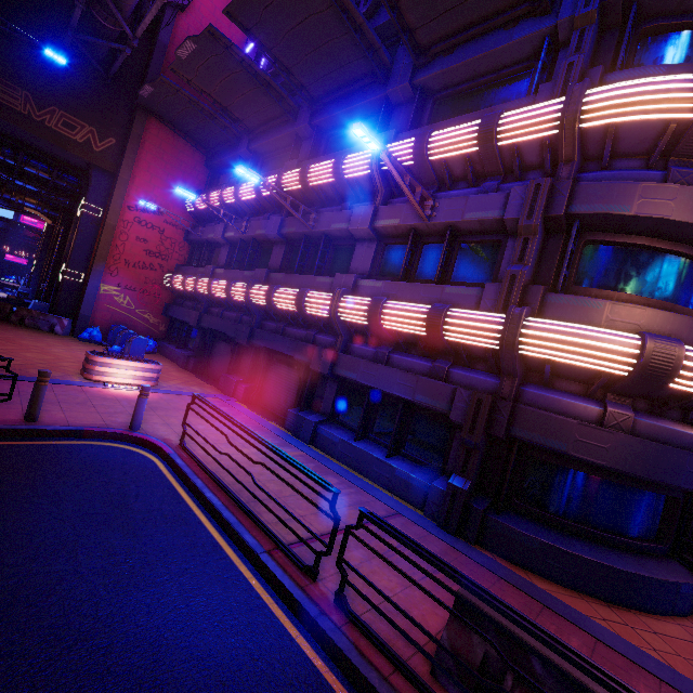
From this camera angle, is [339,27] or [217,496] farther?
[339,27]

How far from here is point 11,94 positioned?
16344mm

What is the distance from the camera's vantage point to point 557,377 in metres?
7.12

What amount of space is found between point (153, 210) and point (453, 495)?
21.1 meters

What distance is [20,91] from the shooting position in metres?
16.5

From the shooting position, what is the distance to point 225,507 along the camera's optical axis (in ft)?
19.4

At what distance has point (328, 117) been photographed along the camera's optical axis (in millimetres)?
13586

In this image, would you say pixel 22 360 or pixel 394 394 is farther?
pixel 22 360

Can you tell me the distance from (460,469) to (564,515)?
219cm

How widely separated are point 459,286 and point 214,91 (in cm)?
1485

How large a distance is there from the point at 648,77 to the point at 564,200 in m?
2.70

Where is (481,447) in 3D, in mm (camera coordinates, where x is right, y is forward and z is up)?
(2840, 7301, -2133)

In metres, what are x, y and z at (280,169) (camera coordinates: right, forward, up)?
(-2.65, 14.01, 7.16)

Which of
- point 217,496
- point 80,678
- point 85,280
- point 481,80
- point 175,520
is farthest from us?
point 85,280

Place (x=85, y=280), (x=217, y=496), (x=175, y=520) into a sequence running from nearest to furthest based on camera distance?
1. (x=175, y=520)
2. (x=217, y=496)
3. (x=85, y=280)

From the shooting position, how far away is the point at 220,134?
61.6 ft

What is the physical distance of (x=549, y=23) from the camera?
8.20 metres

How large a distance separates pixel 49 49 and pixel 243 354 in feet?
55.2

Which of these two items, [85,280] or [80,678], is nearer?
[80,678]

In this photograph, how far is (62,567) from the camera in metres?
4.02

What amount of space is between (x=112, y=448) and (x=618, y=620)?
987cm

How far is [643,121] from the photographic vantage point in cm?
645

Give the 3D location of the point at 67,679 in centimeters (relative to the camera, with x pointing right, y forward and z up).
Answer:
(-236, 293, -282)
